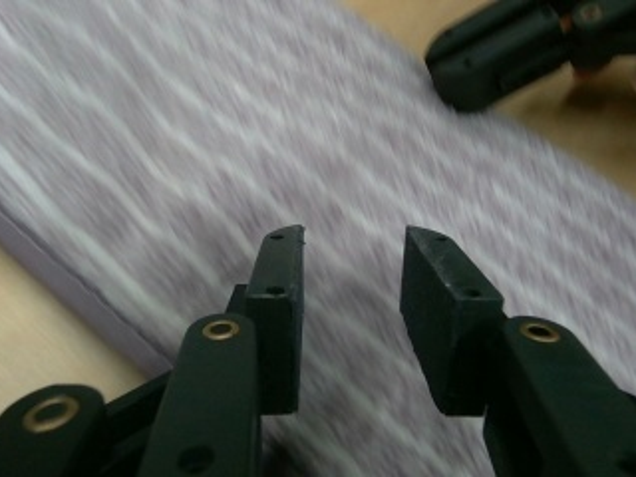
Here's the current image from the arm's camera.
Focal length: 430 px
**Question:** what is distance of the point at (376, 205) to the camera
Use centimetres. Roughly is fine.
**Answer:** 14 cm

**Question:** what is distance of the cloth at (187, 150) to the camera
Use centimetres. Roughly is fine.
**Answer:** 14 cm

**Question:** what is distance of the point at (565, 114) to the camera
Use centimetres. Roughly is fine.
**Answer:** 19 cm

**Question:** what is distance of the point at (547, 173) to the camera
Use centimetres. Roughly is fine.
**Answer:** 16 cm

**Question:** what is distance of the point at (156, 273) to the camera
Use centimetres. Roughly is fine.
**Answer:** 12 cm

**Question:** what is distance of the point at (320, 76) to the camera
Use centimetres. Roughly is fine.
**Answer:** 17 cm

